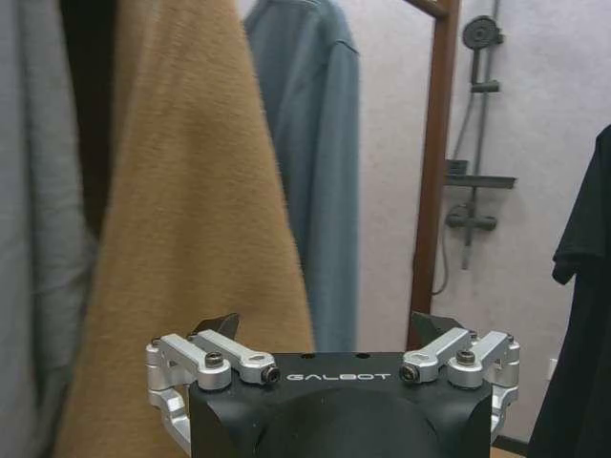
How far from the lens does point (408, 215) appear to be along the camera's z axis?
161.9 centimetres

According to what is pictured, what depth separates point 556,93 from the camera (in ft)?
4.615

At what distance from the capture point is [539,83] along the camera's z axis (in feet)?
4.661

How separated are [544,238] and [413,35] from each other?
972mm

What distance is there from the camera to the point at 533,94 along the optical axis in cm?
143.1

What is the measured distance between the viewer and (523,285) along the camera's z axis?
4.931 feet

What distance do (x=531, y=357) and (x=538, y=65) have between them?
1.145 meters

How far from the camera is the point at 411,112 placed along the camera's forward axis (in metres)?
1.580

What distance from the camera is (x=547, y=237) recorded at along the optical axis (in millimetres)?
1460

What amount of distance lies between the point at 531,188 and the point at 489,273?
14.62 inches

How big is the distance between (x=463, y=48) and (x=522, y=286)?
97.3 cm

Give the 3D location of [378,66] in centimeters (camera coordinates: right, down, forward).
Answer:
(30.5, -72.1, 160.7)

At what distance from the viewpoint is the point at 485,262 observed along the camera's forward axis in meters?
1.541

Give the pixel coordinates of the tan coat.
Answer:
(192,239)

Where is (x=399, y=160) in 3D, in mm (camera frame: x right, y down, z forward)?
(395, -316, 1613)

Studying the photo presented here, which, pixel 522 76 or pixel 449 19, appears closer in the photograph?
pixel 449 19

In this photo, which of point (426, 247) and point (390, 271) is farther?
point (390, 271)
